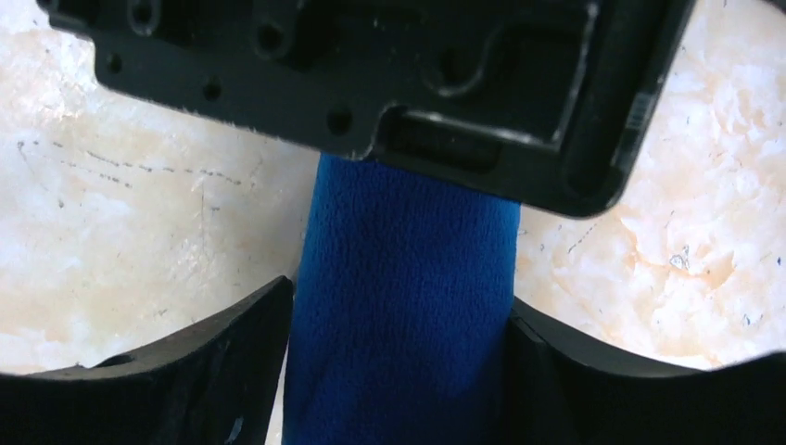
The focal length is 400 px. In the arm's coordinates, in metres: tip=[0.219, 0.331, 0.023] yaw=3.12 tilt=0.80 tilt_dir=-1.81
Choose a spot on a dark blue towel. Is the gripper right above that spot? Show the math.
Dark blue towel: pixel (405, 296)
Spot straight below the gripper: (382, 280)
Error right in the image ≈ -0.005 m, ignoring height (the point only appears right of the landing spot because of the viewpoint)
Error up in the image ≈ 0.009 m, ignoring height (the point only appears below the landing spot because of the viewpoint)
Image right, in the arm's axes = (cos(yaw), sin(yaw)) = (cos(3.12), sin(3.12)) = (-1.000, 0.022)
Image up, in the arm's axes = (-sin(yaw), cos(yaw)) = (-0.022, -1.000)
Move = error right × image right + error up × image up = -0.005 × (-1.000, 0.022) + 0.009 × (-0.022, -1.000) = (0.005, -0.009) m
Goal = tip + move = (0.219, 0.331) + (0.005, -0.009) = (0.224, 0.322) m
Length of the move = √(0.005² + (-0.009)²) = 0.010 m
Lined up (within 0.02 m)? 0.010 < 0.02, so yes
